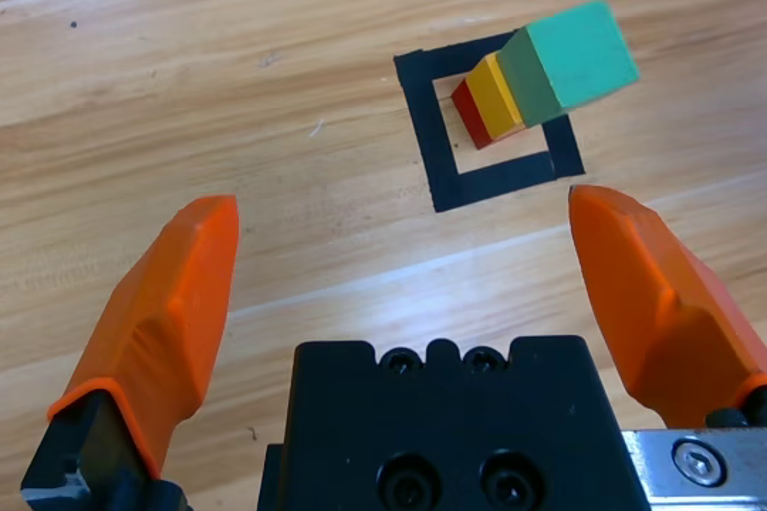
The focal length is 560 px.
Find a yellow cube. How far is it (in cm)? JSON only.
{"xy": [490, 91], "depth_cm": 28.8}
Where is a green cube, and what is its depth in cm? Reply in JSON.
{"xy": [563, 61], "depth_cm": 24.0}
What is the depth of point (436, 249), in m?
0.341
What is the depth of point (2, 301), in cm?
31.4
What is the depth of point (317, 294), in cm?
33.1
